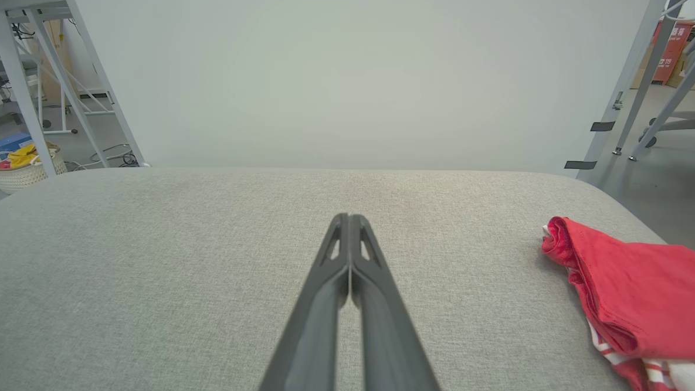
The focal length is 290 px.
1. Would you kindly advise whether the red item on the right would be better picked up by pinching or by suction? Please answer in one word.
Pinching
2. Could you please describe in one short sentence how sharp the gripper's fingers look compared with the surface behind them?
The gripper's fingers look blurrier than the surface behind them.
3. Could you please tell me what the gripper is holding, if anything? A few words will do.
Nothing; it's empty
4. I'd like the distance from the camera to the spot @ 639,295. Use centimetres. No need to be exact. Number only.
25
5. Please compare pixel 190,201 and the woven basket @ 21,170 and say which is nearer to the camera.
pixel 190,201
